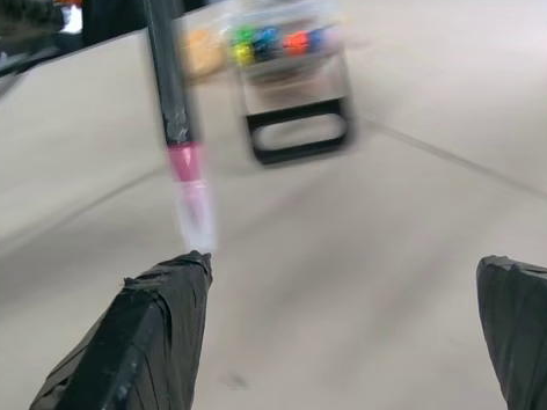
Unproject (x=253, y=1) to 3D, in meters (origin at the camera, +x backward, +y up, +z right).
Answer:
(-0.666, 0.287, -0.026)

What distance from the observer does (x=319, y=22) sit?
336mm

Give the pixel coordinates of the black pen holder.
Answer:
(292, 82)

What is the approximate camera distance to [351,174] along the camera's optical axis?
312 mm

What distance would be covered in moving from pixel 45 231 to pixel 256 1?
473 mm

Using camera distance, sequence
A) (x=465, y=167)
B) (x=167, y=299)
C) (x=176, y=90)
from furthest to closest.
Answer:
(x=465, y=167) > (x=176, y=90) > (x=167, y=299)

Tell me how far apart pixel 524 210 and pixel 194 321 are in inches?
8.90

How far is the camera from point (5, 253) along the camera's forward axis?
31.8cm

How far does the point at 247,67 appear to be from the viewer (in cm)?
31.2

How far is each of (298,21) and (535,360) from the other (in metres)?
0.304

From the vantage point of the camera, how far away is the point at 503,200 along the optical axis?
0.260 metres

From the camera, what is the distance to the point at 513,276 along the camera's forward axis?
0.082 metres

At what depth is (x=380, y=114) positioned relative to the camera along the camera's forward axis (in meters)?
0.366

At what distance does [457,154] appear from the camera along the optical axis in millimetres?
305

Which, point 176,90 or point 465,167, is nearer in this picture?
point 176,90

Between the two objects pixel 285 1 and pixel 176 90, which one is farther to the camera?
pixel 285 1

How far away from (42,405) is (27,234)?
309 mm

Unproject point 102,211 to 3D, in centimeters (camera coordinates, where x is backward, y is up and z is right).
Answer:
(-33.3, -0.5, -12.0)
